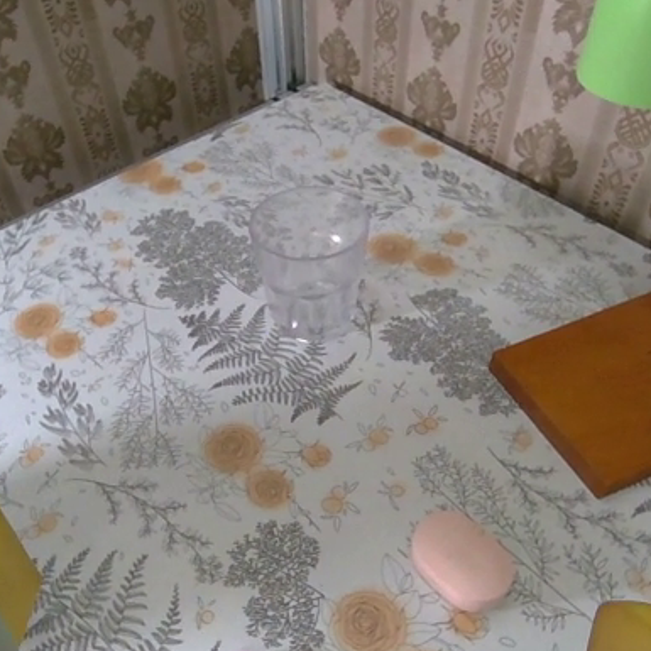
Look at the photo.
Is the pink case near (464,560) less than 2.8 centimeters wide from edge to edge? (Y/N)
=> N
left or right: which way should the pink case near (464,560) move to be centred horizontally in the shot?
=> left
